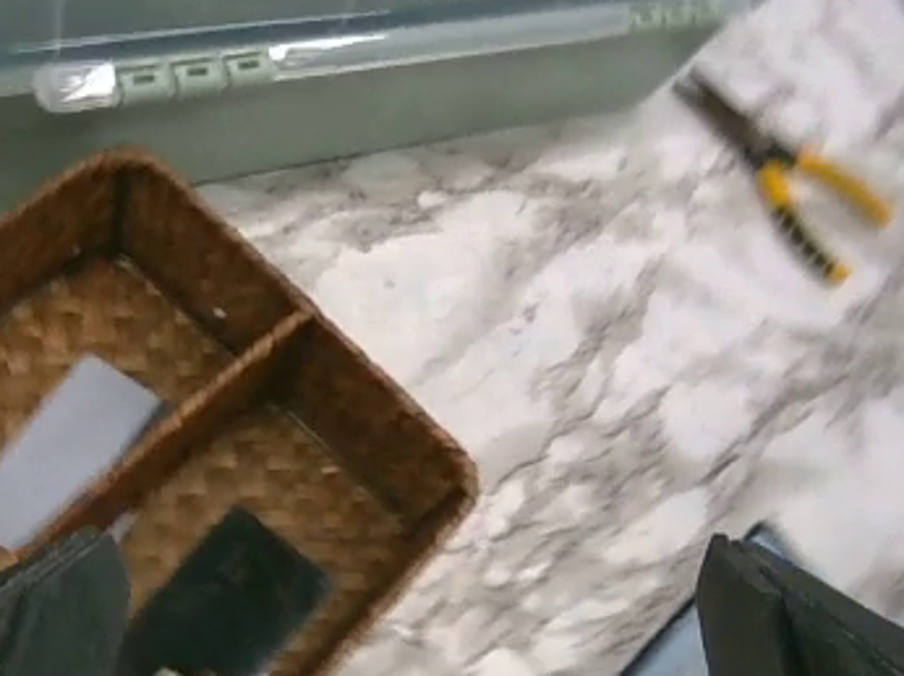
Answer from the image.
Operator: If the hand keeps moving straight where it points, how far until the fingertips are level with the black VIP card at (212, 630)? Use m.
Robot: about 0.117m
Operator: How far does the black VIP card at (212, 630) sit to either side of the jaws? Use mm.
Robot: 88mm to the left
